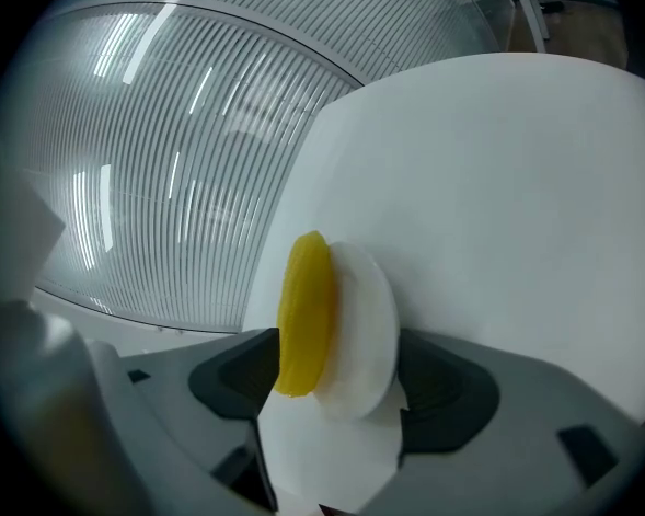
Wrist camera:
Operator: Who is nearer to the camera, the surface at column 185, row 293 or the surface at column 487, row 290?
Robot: the surface at column 487, row 290
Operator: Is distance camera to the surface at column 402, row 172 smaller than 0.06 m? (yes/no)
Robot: no
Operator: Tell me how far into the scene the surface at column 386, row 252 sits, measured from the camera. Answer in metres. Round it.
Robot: 0.12 m
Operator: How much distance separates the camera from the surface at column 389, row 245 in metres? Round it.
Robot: 0.12 m
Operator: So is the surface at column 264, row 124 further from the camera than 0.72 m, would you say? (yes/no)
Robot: no
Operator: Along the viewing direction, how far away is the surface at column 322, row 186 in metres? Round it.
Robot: 0.24 m
